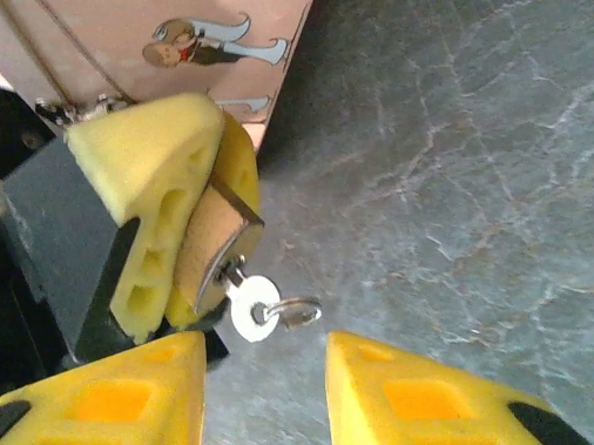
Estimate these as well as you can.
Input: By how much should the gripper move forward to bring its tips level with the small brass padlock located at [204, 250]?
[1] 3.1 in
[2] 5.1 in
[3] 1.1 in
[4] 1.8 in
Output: 3
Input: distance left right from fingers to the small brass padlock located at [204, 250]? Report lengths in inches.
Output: 0.6 in to the left
